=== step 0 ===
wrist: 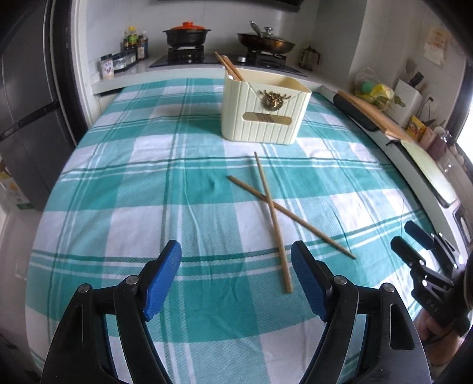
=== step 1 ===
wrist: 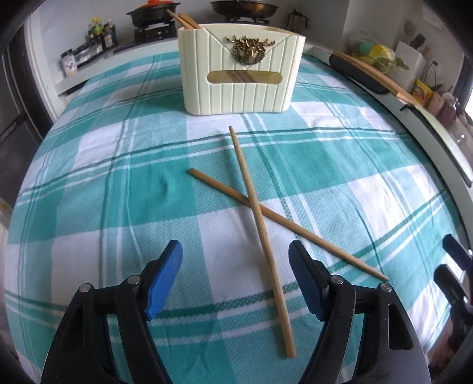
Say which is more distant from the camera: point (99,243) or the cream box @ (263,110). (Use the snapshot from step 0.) The cream box @ (263,110).
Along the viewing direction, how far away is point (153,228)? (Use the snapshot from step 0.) Roughly 21.6 centimeters.
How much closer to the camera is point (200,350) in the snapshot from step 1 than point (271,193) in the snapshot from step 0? 18.1 centimeters.
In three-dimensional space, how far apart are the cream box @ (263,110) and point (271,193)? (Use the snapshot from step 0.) Roughly 15.4 centimeters.
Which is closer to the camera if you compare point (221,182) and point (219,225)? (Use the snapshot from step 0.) Point (219,225).
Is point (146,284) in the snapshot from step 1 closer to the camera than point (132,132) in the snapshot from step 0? Yes.
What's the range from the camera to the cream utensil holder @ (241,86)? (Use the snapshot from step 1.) Roughly 20.6 centimeters.
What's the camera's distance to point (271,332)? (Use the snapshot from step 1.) Roughly 10.4 centimeters.
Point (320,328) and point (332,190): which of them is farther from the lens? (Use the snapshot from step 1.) Point (332,190).
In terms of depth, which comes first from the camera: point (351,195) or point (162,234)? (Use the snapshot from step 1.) Point (162,234).
